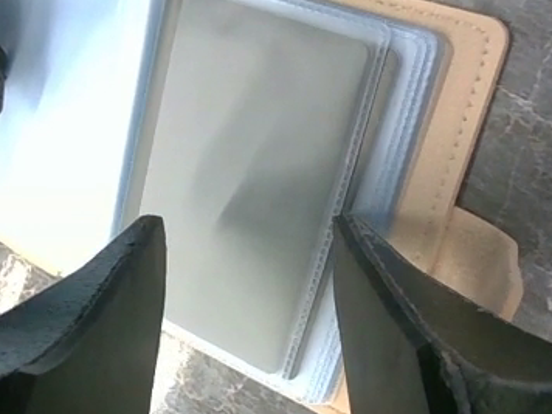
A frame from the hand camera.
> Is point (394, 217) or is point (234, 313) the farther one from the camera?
Point (234, 313)
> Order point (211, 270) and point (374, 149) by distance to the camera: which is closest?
Point (374, 149)
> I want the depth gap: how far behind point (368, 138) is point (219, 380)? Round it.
4 cm
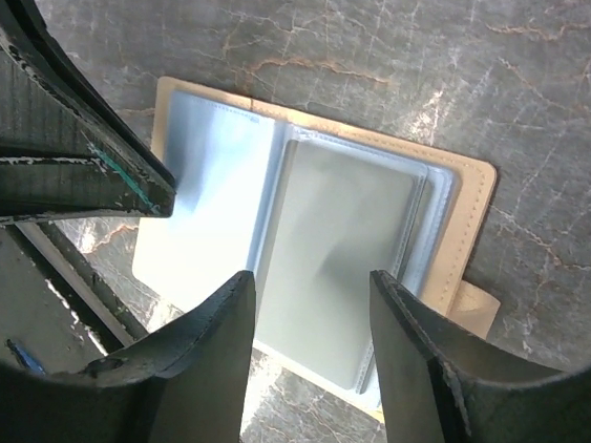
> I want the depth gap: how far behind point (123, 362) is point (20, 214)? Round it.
10 cm
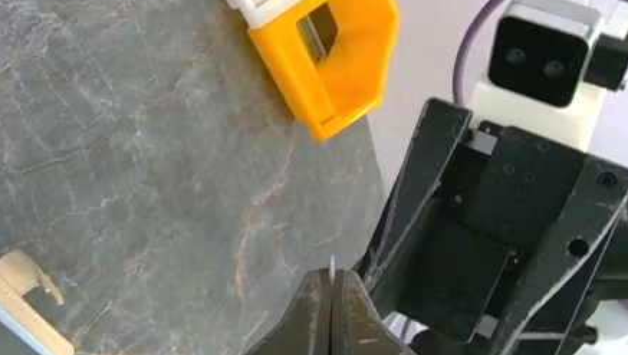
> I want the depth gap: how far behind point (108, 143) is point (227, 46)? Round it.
13 cm
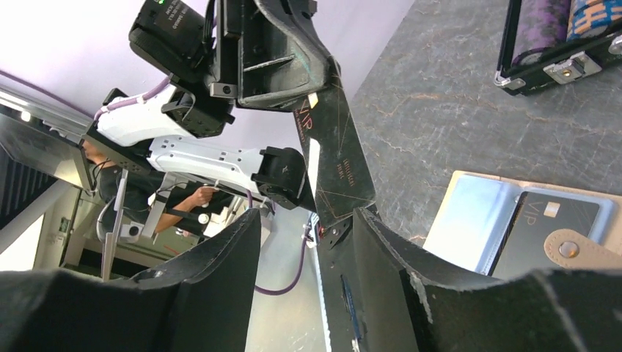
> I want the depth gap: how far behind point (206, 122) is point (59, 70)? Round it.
34 cm
